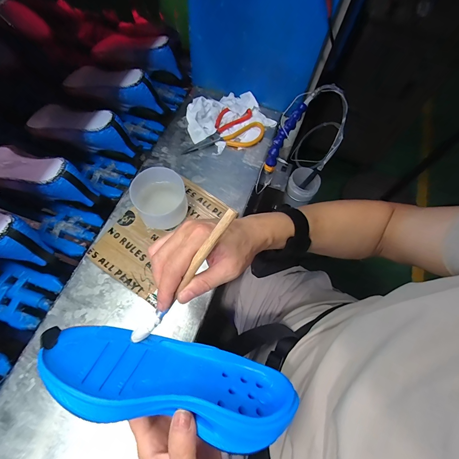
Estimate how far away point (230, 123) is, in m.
0.60
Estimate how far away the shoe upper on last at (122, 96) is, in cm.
65.2
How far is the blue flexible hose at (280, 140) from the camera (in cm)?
55.6
